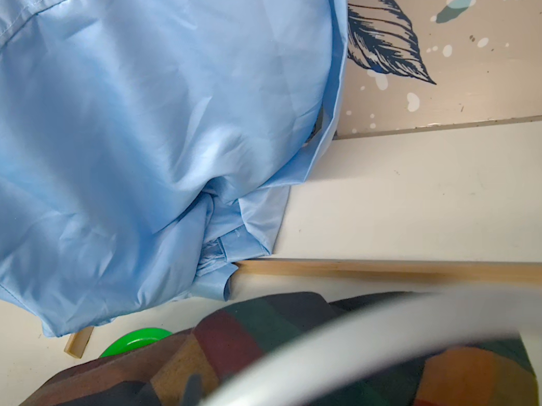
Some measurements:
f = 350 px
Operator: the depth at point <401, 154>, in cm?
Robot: Roughly 53.8 centimeters from the viewpoint.
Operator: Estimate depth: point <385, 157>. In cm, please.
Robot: It's roughly 54.3 centimeters from the lens.
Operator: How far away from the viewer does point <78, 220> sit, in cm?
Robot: 30.0 centimeters, roughly.
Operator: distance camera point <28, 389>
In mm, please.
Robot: It's about 441 millimeters away.
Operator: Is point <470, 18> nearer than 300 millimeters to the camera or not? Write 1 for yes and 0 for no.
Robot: 0
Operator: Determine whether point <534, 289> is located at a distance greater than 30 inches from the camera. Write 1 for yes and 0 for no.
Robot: 0
